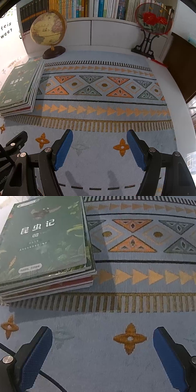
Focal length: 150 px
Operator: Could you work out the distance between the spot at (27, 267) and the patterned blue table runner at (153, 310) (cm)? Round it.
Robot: 19 cm
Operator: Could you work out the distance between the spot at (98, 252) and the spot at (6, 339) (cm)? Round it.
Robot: 22 cm
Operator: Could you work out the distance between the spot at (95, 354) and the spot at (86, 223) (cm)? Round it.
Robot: 20 cm
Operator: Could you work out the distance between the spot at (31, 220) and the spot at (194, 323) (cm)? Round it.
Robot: 33 cm
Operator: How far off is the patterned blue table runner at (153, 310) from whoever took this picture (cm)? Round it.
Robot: 21 cm
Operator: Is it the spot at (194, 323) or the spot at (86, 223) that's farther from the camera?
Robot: The spot at (86, 223)
